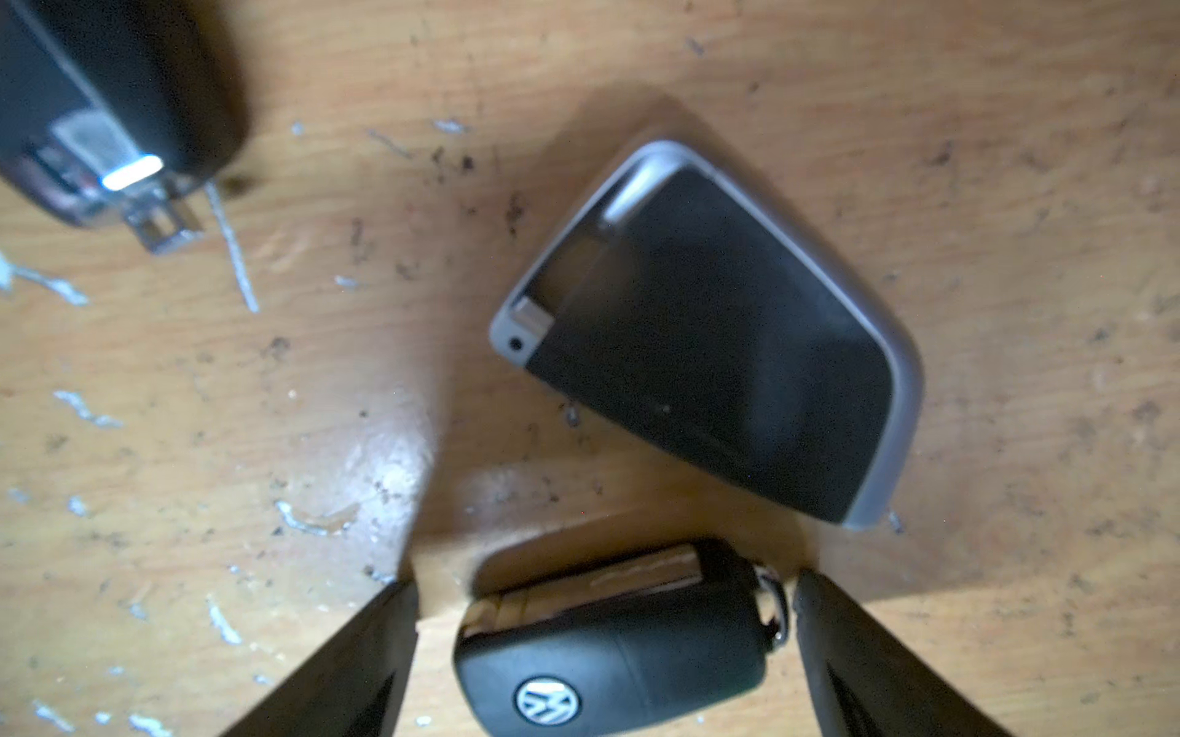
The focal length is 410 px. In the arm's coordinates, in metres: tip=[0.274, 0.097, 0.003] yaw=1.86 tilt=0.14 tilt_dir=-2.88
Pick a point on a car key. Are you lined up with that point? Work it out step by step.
Car key: at (612, 662)
Going straight down, the gripper lands at: (599, 600)
Gap right in the picture ≈ 0.002 m
Gap up in the picture ≈ 0.000 m
Picture right, in the arm's axes = (cos(yaw), sin(yaw)) = (cos(1.86), sin(1.86)) = (-0.285, 0.958)
Picture up, in the arm's axes = (-sin(yaw), cos(yaw)) = (-0.958, -0.285)
Move = gap right * picture right + gap up * picture up = 0.002 * (-0.285, 0.958) + 0.000 * (-0.958, -0.285) = (-0.001, 0.002) m
Goal = tip + move = (0.274, 0.097) + (-0.001, 0.002) = (0.273, 0.099) m
Distance to move = sqrt((-0.001)^2 + 0.002^2) = 0.002 m
Lined up (within 0.02 m)? 0.002 < 0.02, so yes
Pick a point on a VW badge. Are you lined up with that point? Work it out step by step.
VW badge: at (547, 700)
Going straight down, the gripper lands at: (599, 600)
Gap right in the picture ≈ -0.011 m
Gap up in the picture ≈ -0.009 m
Picture right, in the arm's axes = (cos(yaw), sin(yaw)) = (cos(1.86), sin(1.86)) = (-0.285, 0.958)
Picture up, in the arm's axes = (-sin(yaw), cos(yaw)) = (-0.958, -0.285)
Move = gap right * picture right + gap up * picture up = -0.011 * (-0.285, 0.958) + (-0.009) * (-0.958, -0.285) = (0.012, -0.008) m
Goal = tip + move = (0.274, 0.097) + (0.012, -0.008) = (0.286, 0.089) m
Distance to move = sqrt(0.012^2 + (-0.008)^2) = 0.014 m
Lined up (within 0.02 m)? 0.014 < 0.02, so yes
